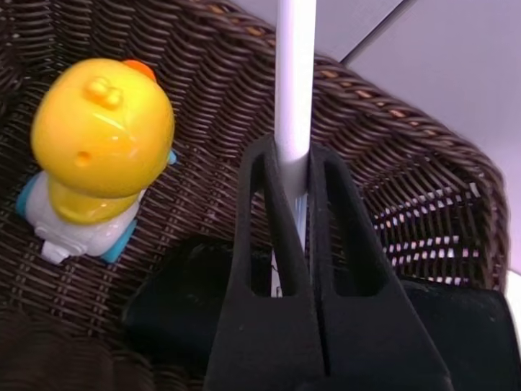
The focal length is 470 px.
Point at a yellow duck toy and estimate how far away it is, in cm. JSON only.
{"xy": [104, 116], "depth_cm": 15.1}
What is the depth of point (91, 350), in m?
0.23
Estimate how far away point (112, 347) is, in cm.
24.1
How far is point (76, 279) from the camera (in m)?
0.25
